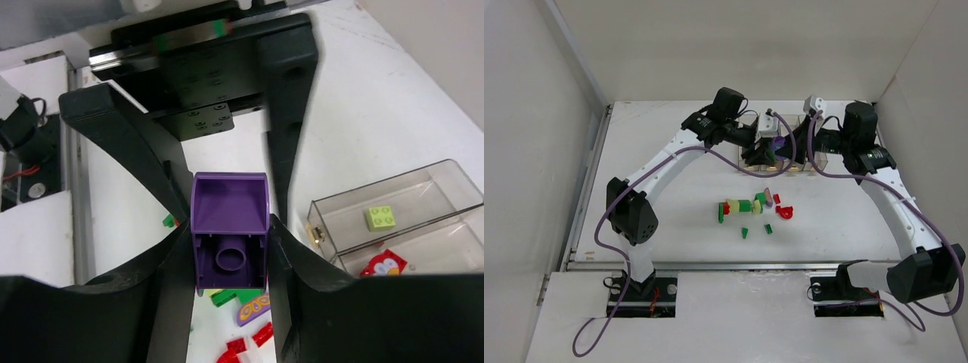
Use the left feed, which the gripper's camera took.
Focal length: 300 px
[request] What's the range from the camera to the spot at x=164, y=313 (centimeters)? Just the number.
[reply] 8.1
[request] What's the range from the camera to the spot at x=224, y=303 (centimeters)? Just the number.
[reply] 41.8
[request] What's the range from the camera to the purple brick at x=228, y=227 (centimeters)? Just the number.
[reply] 12.4
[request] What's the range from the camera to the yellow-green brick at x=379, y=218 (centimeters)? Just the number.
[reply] 44.1
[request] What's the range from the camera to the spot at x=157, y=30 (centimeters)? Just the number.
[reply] 11.2
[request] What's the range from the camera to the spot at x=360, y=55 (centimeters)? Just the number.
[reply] 64.7
